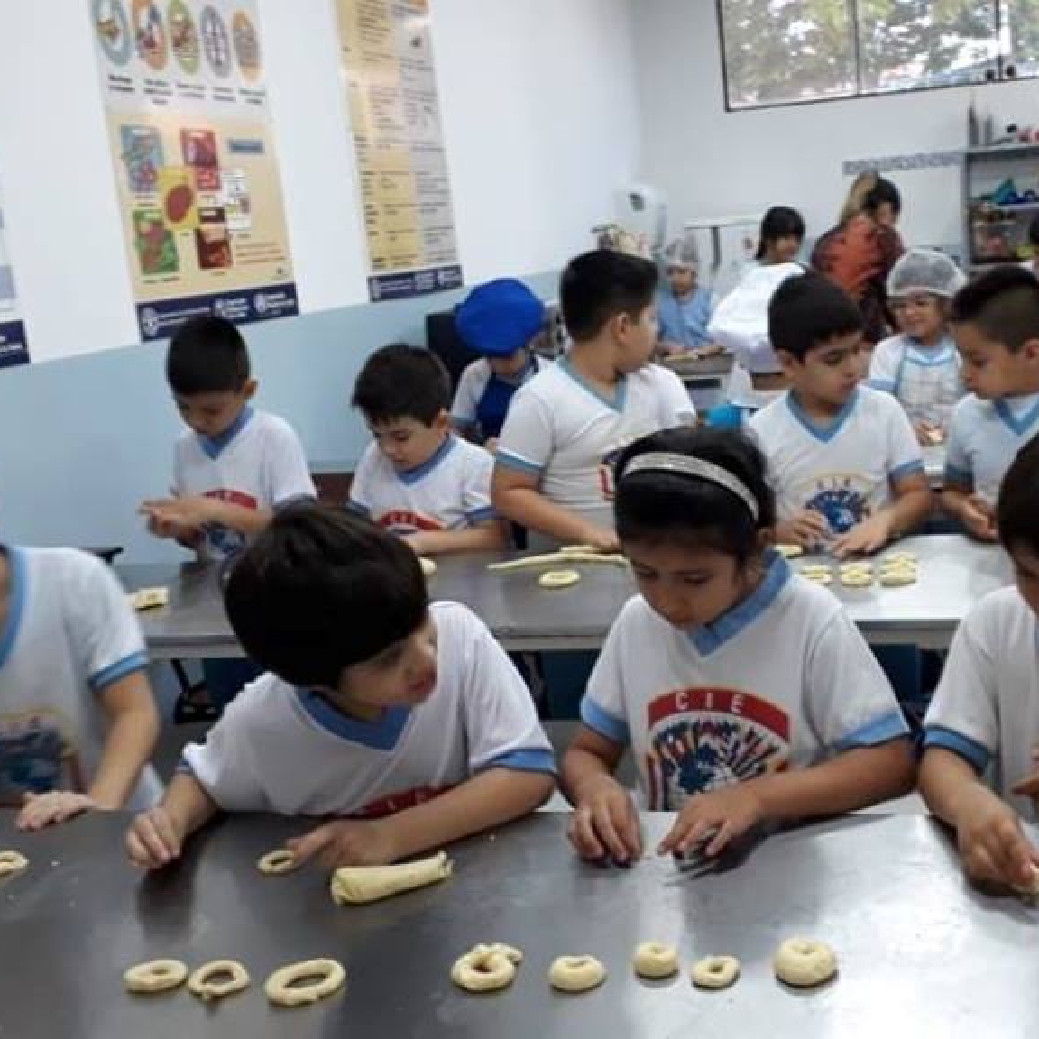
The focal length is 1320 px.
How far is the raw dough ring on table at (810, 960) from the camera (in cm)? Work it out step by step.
Opposite edges: (773, 963), (839, 963)
Physical span ≈ 5.4 cm
Span in pixels = 839 - 773 = 66 px
Distance = focal length · physical span / span in pixels = 1320 · 5.4 / 66 = 108.0 cm
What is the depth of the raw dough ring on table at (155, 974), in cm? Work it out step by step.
Opposite edges: (123, 980), (189, 972)
Physical span ≈ 6.0 cm
Span in pixels = √((189 - 123)² + (980 - 972)²) = 66 px
Distance = focal length · physical span / span in pixels = 1320 · 6.0 / 66 = 120.0 cm
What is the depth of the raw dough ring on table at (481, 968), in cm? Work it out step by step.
Opposite edges: (450, 968), (519, 968)
Physical span ≈ 6.0 cm
Span in pixels = 519 - 450 = 69 px
Distance = focal length · physical span / span in pixels = 1320 · 6.0 / 69 = 114.8 cm
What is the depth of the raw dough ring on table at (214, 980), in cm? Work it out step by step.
Opposite edges: (186, 988), (247, 969)
Physical span ≈ 5.7 cm
Span in pixels = √((247 - 186)² + (988 - 969)²) = 64 px
Distance = focal length · physical span / span in pixels = 1320 · 5.7 / 64 = 117.6 cm
